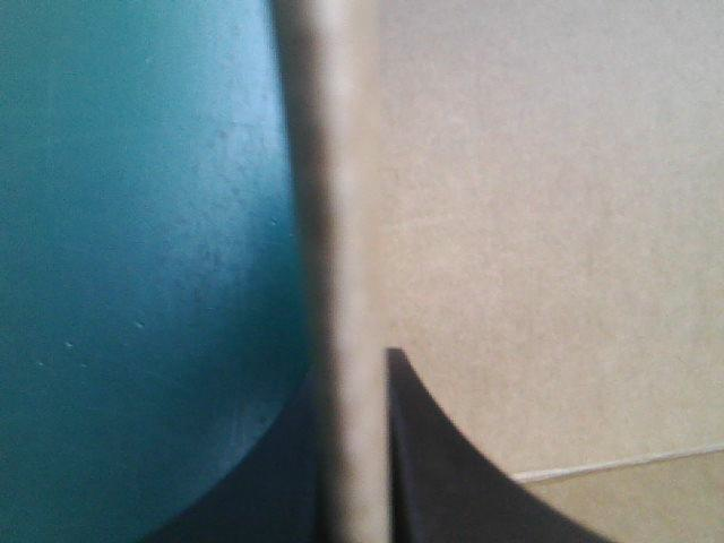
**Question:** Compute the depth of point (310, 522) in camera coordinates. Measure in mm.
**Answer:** 61 mm

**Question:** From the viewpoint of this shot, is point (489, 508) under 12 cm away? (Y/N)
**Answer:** Y

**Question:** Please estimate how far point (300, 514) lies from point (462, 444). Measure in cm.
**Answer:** 2.8 cm

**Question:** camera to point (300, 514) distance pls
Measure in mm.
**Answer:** 63 mm

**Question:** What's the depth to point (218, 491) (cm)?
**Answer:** 6.9 cm

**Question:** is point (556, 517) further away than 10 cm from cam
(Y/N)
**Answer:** N

